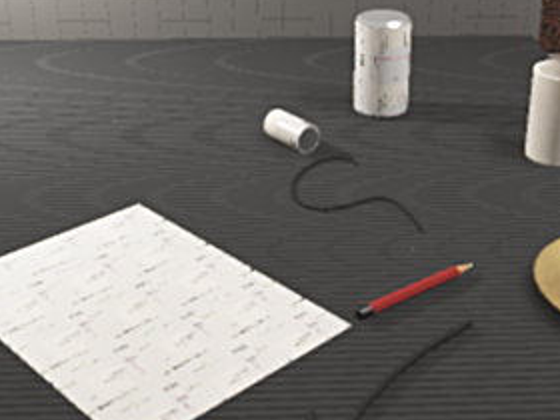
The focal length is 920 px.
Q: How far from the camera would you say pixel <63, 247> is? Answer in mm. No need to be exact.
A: about 867 millimeters
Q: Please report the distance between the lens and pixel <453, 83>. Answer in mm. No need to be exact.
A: about 1247 millimeters
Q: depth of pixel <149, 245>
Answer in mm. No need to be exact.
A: about 867 millimeters
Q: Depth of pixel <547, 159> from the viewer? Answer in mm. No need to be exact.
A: about 1007 millimeters
